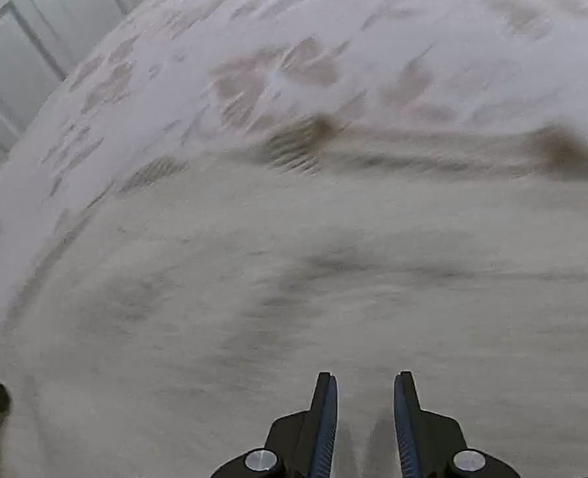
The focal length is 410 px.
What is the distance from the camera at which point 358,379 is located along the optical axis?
0.490 ft

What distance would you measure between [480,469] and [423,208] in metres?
0.14

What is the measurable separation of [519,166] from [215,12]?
475 millimetres

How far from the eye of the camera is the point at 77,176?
1.137 ft

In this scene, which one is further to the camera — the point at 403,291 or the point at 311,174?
the point at 311,174

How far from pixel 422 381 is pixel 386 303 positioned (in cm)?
3.8

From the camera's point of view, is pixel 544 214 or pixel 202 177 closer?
pixel 544 214

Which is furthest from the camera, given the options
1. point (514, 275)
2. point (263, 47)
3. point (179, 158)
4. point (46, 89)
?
point (46, 89)

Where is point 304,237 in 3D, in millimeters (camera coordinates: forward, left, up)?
(197, -5, 1)

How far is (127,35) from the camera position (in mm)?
596

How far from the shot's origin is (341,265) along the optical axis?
183 millimetres

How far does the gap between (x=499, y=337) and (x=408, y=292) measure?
44 millimetres

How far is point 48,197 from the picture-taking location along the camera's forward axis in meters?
0.35

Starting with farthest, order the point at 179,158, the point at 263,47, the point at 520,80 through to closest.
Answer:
the point at 263,47 → the point at 179,158 → the point at 520,80

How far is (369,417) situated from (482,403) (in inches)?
1.69

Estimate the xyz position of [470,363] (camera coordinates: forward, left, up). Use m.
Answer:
(0.138, -0.067, -0.047)

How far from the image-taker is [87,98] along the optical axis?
0.47m

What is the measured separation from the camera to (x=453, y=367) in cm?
14.0

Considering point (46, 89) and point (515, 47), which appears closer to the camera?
point (515, 47)

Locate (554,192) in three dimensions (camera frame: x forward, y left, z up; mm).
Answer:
(168, -126, 26)

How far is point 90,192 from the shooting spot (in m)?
0.32

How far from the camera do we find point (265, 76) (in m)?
0.33

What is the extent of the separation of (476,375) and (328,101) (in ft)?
0.69
